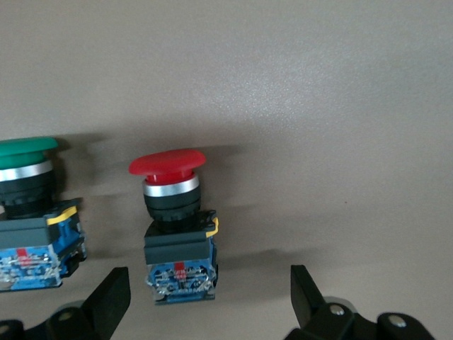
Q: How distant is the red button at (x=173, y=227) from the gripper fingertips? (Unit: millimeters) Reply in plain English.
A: 39 mm.
